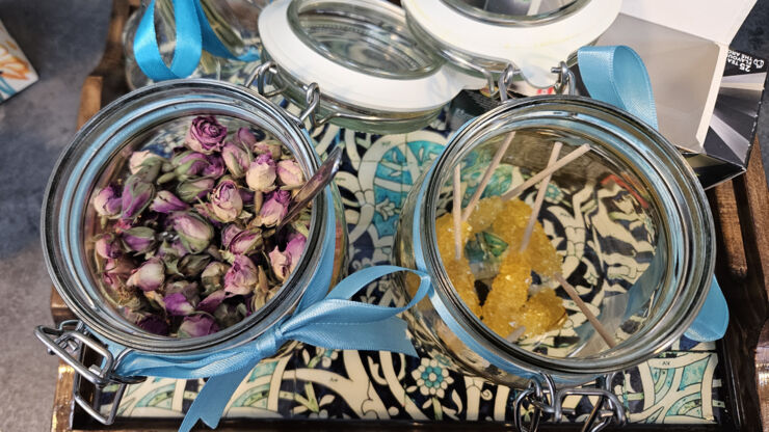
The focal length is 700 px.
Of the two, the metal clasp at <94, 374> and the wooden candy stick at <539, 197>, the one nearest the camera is the metal clasp.
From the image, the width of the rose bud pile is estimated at 3.6 in.
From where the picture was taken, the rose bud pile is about 10.8 in away.
